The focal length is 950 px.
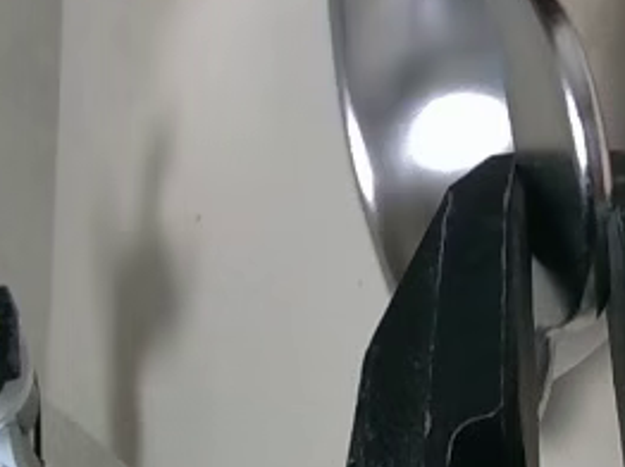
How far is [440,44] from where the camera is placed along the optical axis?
0.645 ft

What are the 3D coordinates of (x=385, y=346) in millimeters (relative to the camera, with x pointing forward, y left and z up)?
(80, -6, -9)

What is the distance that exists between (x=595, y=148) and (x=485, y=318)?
2.3cm

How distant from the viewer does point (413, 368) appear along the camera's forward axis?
0.254 ft

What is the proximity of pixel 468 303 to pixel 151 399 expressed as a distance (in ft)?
1.470

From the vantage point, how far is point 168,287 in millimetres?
497

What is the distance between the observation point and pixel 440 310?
8.2 cm

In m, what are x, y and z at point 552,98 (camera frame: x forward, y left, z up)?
(0.093, -0.024, 0.014)

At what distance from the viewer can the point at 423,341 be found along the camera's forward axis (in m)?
0.079

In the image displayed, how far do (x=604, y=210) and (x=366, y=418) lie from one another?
32mm

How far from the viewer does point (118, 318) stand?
23.09 inches

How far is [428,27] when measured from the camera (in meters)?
0.199

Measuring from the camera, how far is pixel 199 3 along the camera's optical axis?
46.6 centimetres

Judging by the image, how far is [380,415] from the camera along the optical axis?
0.075 metres

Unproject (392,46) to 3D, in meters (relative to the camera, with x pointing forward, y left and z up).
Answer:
(0.210, -0.018, 0.042)
